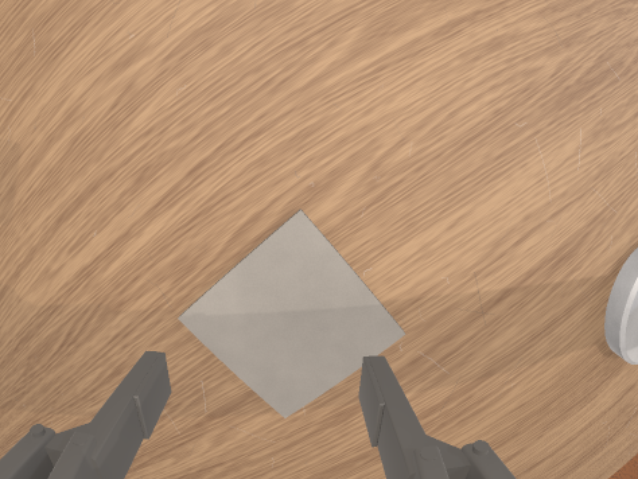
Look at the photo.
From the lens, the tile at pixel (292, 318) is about 18 cm away.
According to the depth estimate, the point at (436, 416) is 20 cm from the camera.
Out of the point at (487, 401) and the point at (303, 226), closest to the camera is the point at (303, 226).
